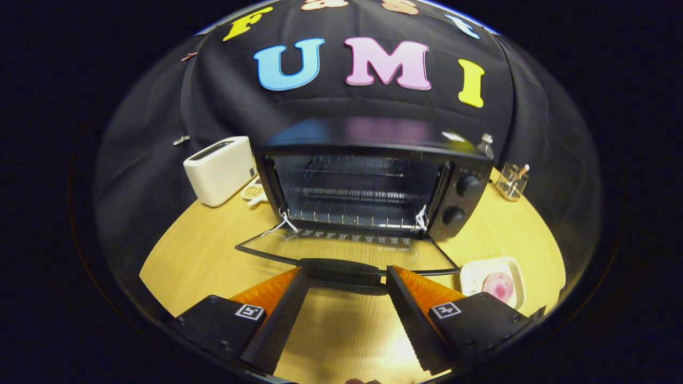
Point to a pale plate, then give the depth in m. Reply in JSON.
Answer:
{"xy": [469, 274], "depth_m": 0.217}

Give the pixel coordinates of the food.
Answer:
(499, 285)

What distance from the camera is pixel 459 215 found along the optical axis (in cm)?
22.9

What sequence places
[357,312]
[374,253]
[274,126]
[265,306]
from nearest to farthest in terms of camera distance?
[265,306]
[357,312]
[374,253]
[274,126]

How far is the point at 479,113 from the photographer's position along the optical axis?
0.552 meters

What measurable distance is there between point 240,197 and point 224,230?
0.429 feet

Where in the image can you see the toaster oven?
(367, 182)

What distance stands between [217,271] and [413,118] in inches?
33.54

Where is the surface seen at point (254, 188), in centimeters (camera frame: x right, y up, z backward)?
(-25.2, 3.3, -43.1)

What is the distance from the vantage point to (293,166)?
0.290 metres

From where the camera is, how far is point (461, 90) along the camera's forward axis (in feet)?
1.635

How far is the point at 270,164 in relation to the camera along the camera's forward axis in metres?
0.225

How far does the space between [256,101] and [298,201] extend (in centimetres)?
62.1

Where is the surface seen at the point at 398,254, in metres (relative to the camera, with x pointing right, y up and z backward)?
(0.088, -0.108, -0.275)

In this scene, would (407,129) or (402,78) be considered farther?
(402,78)

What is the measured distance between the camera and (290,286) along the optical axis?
0.103 meters

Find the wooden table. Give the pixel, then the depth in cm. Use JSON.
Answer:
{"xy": [203, 250], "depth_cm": 27.1}

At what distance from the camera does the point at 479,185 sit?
0.617 ft

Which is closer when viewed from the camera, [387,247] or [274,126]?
[387,247]

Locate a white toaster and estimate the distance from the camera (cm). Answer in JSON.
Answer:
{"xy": [221, 169], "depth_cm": 35.0}

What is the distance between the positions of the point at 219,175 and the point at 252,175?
0.120m

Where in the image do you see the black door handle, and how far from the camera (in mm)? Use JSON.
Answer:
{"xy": [344, 272], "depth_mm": 145}

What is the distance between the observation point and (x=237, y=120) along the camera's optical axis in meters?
0.602
